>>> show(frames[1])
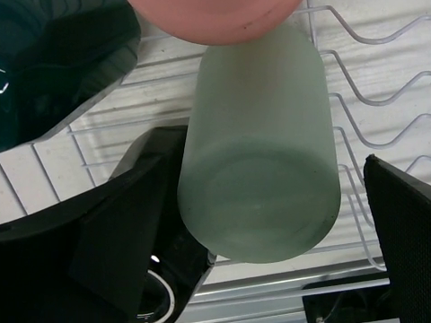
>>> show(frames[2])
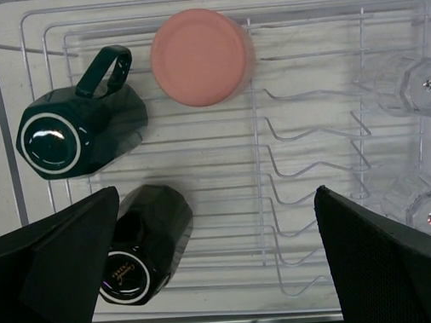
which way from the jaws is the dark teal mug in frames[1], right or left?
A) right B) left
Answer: B) left
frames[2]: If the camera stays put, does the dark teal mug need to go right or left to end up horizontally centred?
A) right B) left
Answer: A) right
